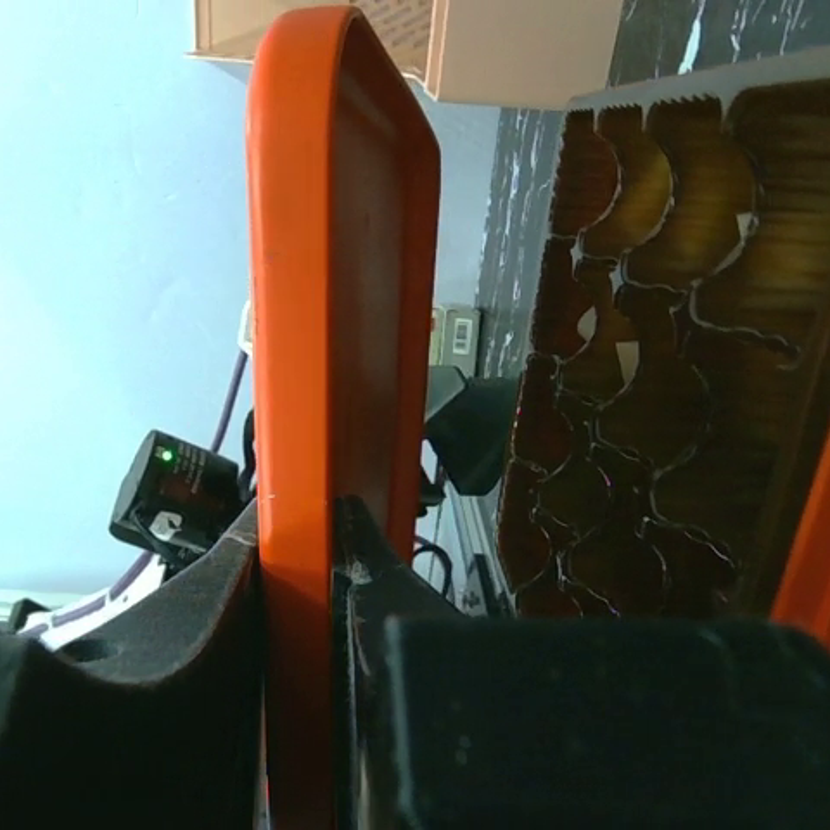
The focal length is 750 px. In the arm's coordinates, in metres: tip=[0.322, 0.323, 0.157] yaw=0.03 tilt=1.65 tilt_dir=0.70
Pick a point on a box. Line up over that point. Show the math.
Box: at (497, 52)
Going straight down, the gripper lands at: (727, 551)
Error right in the image ≈ 0.223 m (as if seen from straight overhead; perspective puts the point's pixel left of the landing spot)
Error up in the image ≈ 0.227 m
Image right, in the arm's axes = (cos(yaw), sin(yaw)) = (cos(0.03), sin(0.03)) = (1.000, 0.030)
Image up, in the arm's axes = (-sin(yaw), cos(yaw)) = (-0.030, 1.000)
Move = error right × image right + error up × image up = 0.223 × (1.000, 0.030) + 0.227 × (-0.030, 1.000) = (0.216, 0.234) m
Goal = tip + move = (0.322, 0.323) + (0.216, 0.234) = (0.538, 0.557) m
Distance to move = √(0.216² + 0.234²) = 0.318 m
Already lined up (within 0.02 m)? 0.318 ≥ 0.02, so no
